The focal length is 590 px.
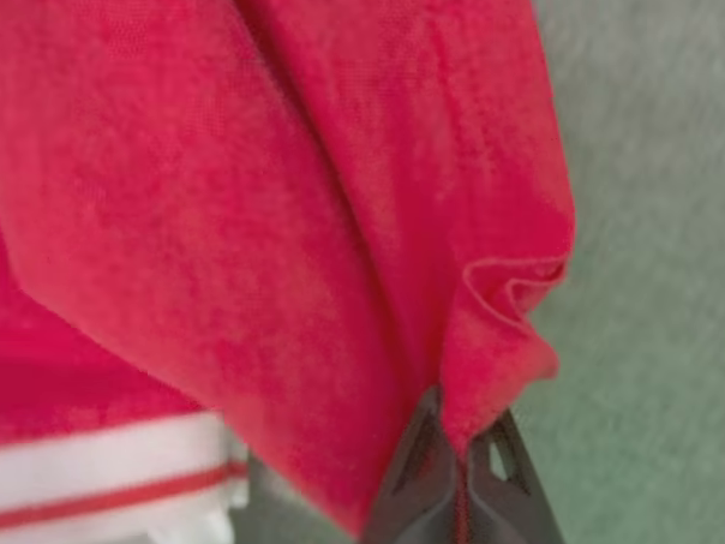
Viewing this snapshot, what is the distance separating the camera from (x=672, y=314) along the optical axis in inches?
4.27

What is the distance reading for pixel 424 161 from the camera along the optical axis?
9.9 centimetres

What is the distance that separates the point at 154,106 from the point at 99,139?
0.010 metres

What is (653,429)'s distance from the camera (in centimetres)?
11.3

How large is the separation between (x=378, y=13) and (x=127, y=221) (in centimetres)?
5.2

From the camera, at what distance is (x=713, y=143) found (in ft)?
0.337

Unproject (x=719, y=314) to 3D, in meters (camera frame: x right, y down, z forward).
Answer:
(0.070, 0.008, 0.107)

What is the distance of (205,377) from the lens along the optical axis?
0.327 feet

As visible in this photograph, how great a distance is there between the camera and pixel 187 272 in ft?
0.328

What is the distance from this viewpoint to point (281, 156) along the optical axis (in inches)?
3.89

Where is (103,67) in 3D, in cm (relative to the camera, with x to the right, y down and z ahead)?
(-4.0, -3.2, 10.0)

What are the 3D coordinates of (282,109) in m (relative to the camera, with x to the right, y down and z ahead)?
(-0.012, -0.026, 0.099)

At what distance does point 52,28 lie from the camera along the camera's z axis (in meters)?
0.101

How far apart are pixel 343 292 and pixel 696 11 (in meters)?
0.080

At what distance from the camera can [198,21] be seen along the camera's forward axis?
0.098 m

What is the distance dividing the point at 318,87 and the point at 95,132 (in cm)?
3.6

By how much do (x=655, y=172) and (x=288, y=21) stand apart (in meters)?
0.069
